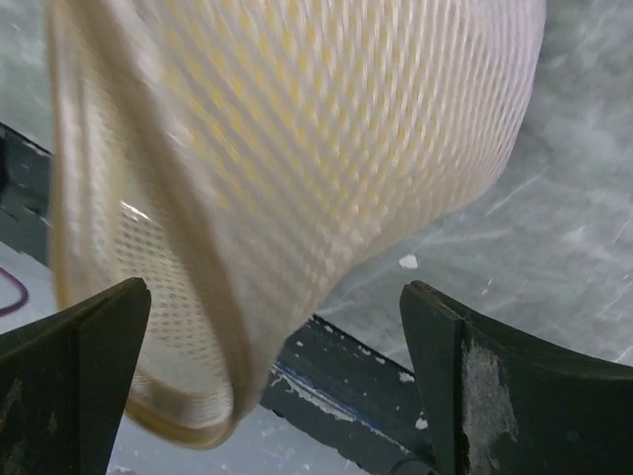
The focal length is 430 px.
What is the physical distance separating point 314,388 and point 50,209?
0.256 meters

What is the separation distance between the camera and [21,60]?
0.921 ft

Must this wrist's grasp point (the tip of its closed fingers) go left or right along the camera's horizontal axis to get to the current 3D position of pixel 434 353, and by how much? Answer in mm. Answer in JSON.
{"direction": "right", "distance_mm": 46}

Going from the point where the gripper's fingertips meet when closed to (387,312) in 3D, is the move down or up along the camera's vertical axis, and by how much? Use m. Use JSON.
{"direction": "down", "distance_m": 0.028}

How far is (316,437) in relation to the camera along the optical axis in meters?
0.348

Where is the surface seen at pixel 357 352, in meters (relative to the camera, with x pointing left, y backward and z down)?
(-0.027, -0.294, 0.078)

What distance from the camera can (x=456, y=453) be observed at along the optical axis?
0.338ft

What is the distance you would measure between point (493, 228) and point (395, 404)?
0.150 meters

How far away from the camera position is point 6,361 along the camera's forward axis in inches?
2.99

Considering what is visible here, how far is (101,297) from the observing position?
121 millimetres

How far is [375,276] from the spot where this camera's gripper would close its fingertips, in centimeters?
12.2

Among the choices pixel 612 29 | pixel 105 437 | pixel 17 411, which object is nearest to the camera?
pixel 17 411

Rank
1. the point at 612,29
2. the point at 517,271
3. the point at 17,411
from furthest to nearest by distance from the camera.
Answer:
the point at 517,271
the point at 612,29
the point at 17,411

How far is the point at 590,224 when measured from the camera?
206 mm

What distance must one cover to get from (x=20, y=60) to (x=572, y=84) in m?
0.331

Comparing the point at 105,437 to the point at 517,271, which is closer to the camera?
the point at 105,437

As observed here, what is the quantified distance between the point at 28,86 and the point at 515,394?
13.67 inches

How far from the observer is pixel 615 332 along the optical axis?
22.6 cm

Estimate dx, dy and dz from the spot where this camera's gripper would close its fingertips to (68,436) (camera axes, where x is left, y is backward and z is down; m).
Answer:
(0.040, 0.057, 0.026)

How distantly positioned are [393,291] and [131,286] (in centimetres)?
16.7

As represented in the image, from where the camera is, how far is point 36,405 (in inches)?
3.14

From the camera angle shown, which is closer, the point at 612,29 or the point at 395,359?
the point at 612,29

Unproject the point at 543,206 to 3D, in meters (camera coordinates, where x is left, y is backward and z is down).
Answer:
(-0.107, -0.209, -0.015)

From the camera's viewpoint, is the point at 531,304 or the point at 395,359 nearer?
the point at 531,304

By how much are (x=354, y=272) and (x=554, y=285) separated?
0.106m

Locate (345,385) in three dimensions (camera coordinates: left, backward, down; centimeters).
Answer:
(-2.1, -31.3, 10.7)

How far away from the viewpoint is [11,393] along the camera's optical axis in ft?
0.238
